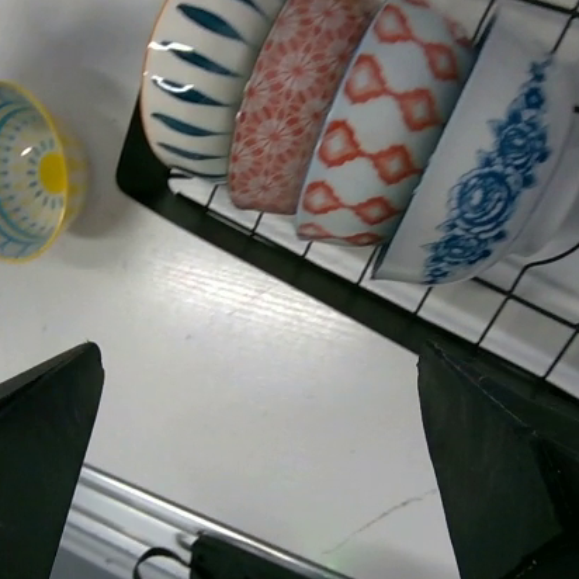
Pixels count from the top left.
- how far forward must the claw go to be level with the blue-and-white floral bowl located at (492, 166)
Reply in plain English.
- 6.8 centimeters ahead.
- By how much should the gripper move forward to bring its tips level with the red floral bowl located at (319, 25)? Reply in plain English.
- 12.7 centimeters or so.
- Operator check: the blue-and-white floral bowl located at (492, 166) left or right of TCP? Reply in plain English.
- My answer: right.
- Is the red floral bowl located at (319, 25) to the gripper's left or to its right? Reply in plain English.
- I'm going with right.
